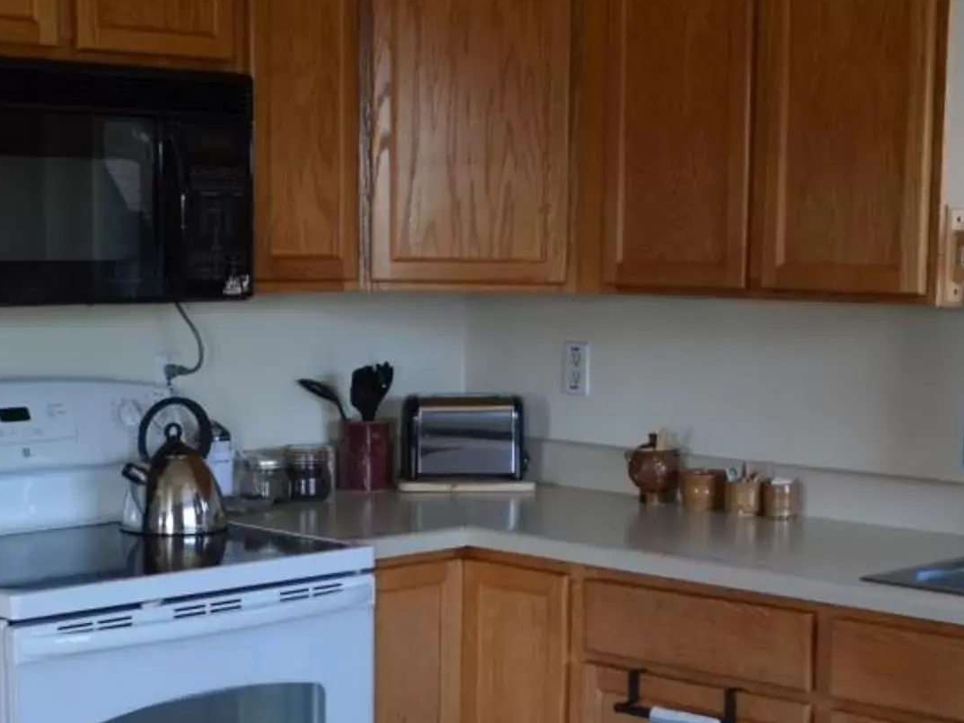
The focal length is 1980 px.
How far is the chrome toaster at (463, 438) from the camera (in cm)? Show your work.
Edge pixels: (397, 438), (526, 438)
True size ~ 27.3 cm
Apparent size = 526 - 397 = 129 px
Depth = focal length * true size / apparent size = 1980 * 27.3 / 129 = 419.0 cm
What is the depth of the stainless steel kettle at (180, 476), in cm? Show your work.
Edge pixels: (176, 394), (177, 541)
True size ~ 26.2 cm
Apparent size = sqrt((177 - 176)**2 + (541 - 394)**2) = 147 px
Depth = focal length * true size / apparent size = 1980 * 26.2 / 147 = 352.9 cm
